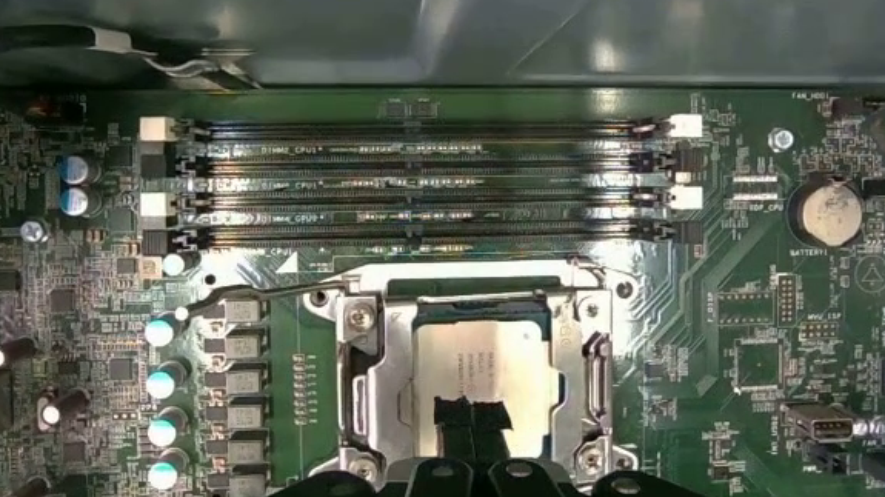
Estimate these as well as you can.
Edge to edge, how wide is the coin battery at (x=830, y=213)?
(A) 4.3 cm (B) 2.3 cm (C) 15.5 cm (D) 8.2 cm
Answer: B
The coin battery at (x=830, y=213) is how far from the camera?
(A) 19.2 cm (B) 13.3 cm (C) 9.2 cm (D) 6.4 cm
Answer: A
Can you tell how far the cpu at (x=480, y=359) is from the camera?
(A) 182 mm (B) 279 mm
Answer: A
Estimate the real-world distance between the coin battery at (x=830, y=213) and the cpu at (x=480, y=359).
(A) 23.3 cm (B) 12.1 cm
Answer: B
